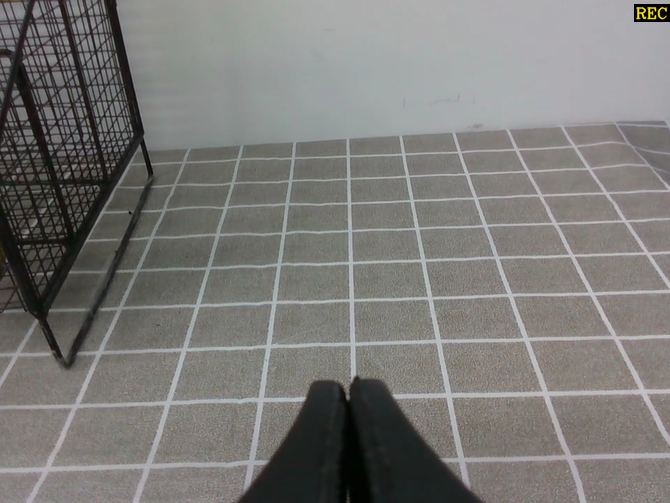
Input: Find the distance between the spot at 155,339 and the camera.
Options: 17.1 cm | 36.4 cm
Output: 36.4 cm
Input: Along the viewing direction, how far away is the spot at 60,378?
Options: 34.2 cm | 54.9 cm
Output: 34.2 cm
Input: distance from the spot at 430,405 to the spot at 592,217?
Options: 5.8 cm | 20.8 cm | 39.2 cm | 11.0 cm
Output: 20.8 cm
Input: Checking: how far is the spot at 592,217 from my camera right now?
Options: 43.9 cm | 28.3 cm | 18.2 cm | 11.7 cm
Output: 43.9 cm
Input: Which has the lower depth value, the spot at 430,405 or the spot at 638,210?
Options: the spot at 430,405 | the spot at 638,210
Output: the spot at 430,405
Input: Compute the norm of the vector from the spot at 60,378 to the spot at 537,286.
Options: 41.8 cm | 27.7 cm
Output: 27.7 cm
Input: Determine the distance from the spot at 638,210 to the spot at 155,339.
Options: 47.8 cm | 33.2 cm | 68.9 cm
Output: 33.2 cm
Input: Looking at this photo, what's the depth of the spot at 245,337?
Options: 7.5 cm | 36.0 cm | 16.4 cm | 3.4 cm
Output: 36.0 cm
